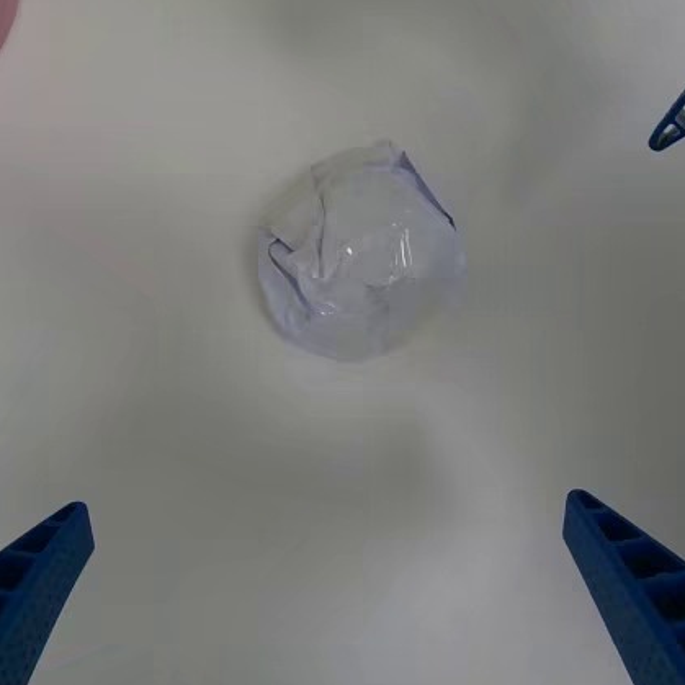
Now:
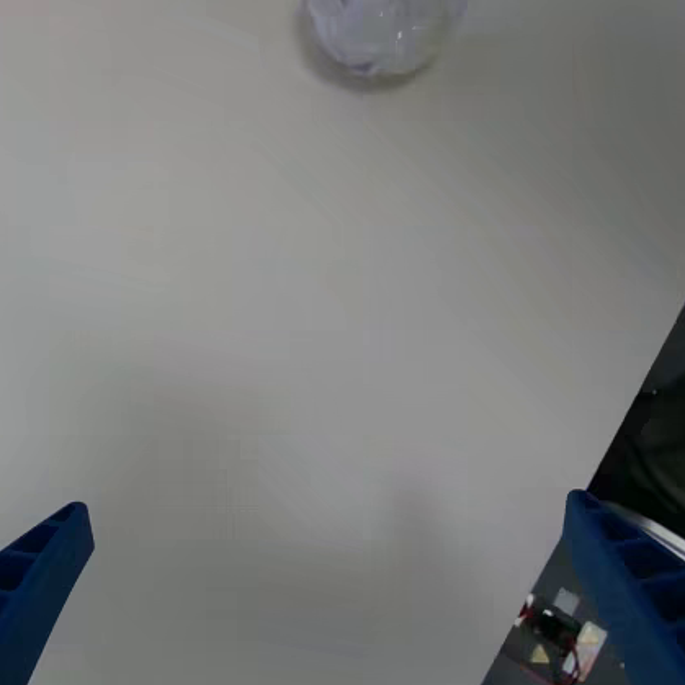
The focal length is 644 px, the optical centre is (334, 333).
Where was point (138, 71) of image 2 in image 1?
[53, 316]
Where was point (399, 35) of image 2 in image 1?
[375, 336]
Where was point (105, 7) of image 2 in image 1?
[8, 222]
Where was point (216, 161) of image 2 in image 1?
[154, 443]
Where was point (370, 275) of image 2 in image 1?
[340, 597]
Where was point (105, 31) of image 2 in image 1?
[10, 258]
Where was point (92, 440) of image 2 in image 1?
out of view
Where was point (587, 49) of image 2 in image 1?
[603, 295]
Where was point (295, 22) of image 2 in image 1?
[246, 249]
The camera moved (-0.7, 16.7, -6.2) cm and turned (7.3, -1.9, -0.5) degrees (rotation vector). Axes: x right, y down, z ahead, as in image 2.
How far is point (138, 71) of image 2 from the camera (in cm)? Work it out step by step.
Match in image 1: (53, 316)
Lens distortion: small
Without the rotation = (53, 316) rotated by (-7.3, 1.9, 0.5) degrees = (77, 396)
Disparity in y = 396 − 71 = 325 px
Pixels from centre = 396 − 333 = 63 px
Depth = (focal length × move down − pixels from centre × move ahead) / disparity = (644 × 16.7 − 63 × (-6.2)) / 325 = (10754.8 − (-390.6)) / 325 = 11145.4 / 325 = 34.3 cm
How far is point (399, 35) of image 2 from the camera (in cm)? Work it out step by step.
Match in image 1: (375, 336)
Lens distortion: small
Without the rotation = (375, 336) rotated by (-7.3, 1.9, 0.5) degrees = (397, 419)
Disparity in y = 419 − 35 = 384 px
Pixels from centre = 419 − 333 = 86 px
Depth = (focal length × move down − pixels from centre × move ahead) / disparity = (644 × 16.7 − 86 × (-6.2)) / 384 = (10754.8 − (-533.2)) / 384 = 11288 / 384 = 29.4 cm
